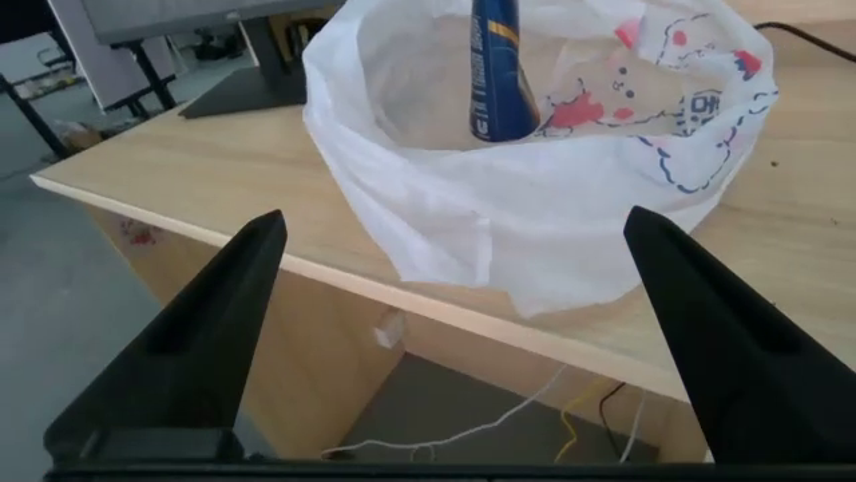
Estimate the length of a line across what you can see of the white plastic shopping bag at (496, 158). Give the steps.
Physical span ≈ 23.3 cm
Opposite edges: (324, 158), (746, 158)
Span in pixels = 746 - 324 = 422 px
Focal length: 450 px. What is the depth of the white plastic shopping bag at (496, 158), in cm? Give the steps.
Depth = focal length × physical span / span in pixels = 450 × 23.3 / 422 = 24.8 cm
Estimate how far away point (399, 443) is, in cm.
116.7
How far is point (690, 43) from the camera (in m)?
0.324
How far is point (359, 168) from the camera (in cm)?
23.6
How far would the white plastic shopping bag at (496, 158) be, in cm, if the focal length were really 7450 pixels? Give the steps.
Depth = focal length × physical span / span in pixels = 7450 × 23.3 / 422 = 411.3 cm
